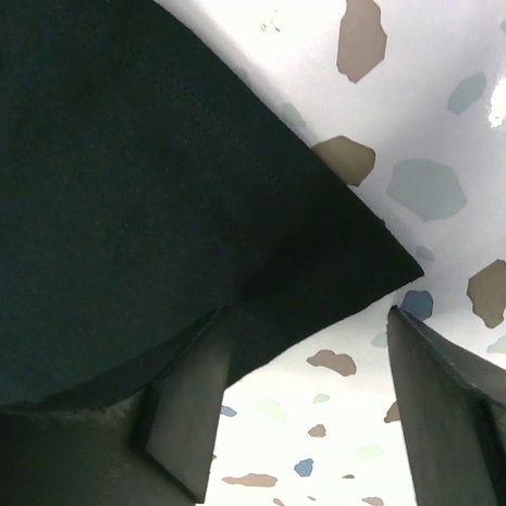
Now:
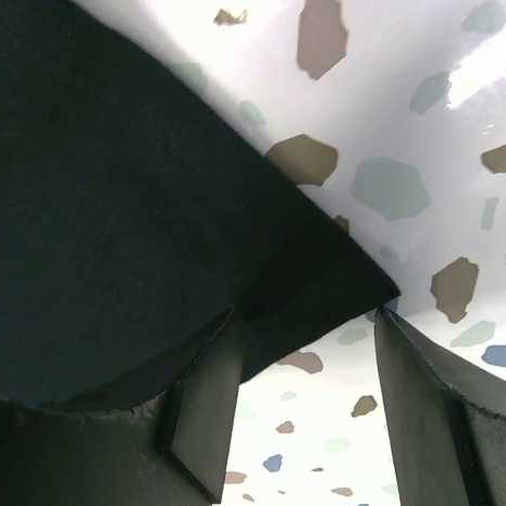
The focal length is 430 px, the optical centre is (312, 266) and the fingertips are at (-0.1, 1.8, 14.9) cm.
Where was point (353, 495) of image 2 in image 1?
out of view
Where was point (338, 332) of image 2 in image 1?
[370, 334]
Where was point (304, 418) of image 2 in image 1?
[336, 422]
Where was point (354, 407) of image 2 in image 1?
[386, 413]
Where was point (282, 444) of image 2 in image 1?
[313, 448]
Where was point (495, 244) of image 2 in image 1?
out of view
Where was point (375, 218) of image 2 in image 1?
[412, 218]
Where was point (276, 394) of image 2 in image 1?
[309, 396]
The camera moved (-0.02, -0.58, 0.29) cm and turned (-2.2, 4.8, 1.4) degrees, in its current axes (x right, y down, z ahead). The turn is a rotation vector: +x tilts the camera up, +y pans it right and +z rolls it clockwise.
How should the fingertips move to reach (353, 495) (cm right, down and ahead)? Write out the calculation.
Same point in image 1: out of view, so can't triangulate
Estimated depth ≈ 21.7 cm
Right of the camera = (x - centre x) × depth / focal length = (353 - 312) × 21.7 / 430 = 2.1 cm
Down from the camera = (y - centre y) × depth / focal length = (495 - 266) × 21.7 / 430 = 11.6 cm
From the fingertips = (right, down, depth) - fingertips = (2.1, 11.6, 21.7) - (-0.1, 1.8, 14.9) = (2.2, 9.8, 6.8) cm
Between the fingers? no
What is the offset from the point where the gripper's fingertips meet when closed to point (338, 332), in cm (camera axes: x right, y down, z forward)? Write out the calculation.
Same point in image 1: (370, 334)
Lens distortion: small
With the camera's turn undone = (370, 334) rotated by (2.2, -4.8, -1.4) degrees = (335, 316)
Disparity in y = 316 - 332 = -16 px
Pixels from centre = 316 - 266 = 50 px
Depth = (focal length × move down - pixels from centre × move ahead) / disparity = (430 × (-0.58) - 50 × 0.29) / (-16) = (-249.4 - 14.5) / (-16) = -263.9 / (-16) = 16.5 cm
Right of the camera = (x - centre x) × depth / focal length = (338 - 312) × 16.5 / 430 = 1.0 cm
Down from the camera = (y - centre y) × depth / focal length = (332 - 266) × 16.5 / 430 = 2.5 cm
From the fingertips = (right, down, depth) - fingertips = (1.0, 2.5, 16.5) - (-0.1, 1.8, 14.9) = (1.1, 0.7, 1.6) cm
Between the fingers? maybe
